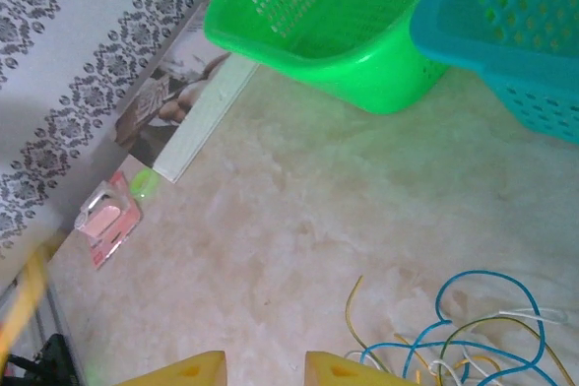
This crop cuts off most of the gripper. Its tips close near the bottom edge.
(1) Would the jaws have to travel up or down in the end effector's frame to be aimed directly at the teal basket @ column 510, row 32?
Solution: Up.
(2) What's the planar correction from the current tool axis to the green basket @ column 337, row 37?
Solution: Right 7.7 cm, then up 7.3 cm.
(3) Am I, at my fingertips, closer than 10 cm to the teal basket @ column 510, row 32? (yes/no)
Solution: No.
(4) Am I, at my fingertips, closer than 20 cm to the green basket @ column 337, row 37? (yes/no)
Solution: No.
